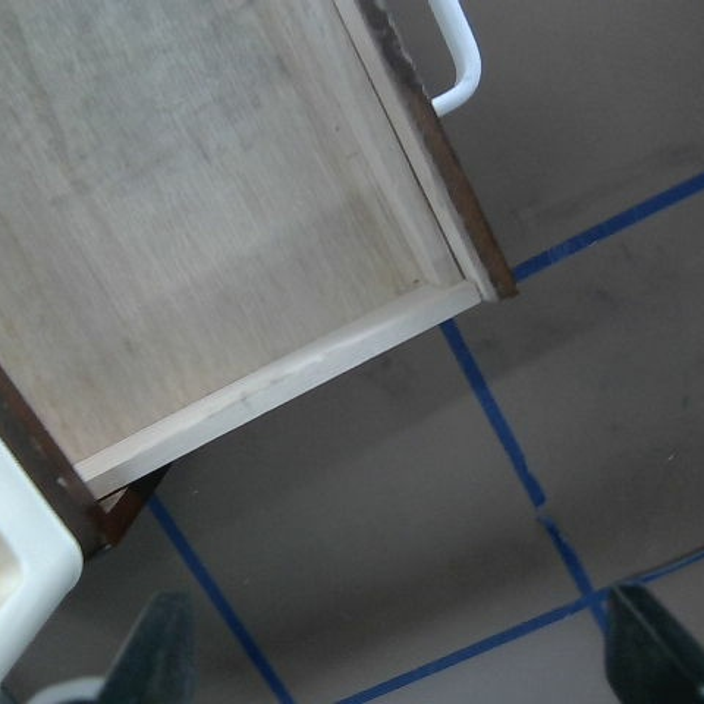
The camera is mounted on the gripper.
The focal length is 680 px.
The distance separating the white handle at [455, 30] from the fingertips is twenty-two centimetres.
